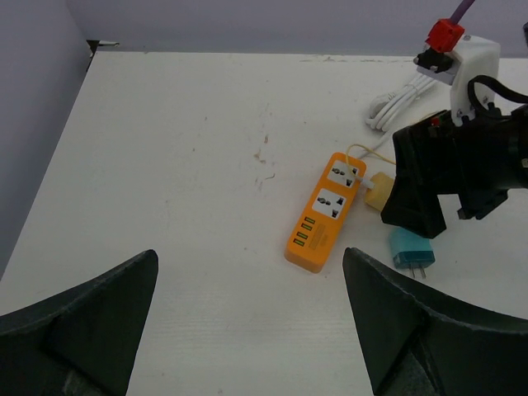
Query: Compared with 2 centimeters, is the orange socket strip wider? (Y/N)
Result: Y
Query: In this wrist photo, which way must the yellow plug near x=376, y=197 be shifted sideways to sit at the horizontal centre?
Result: Left
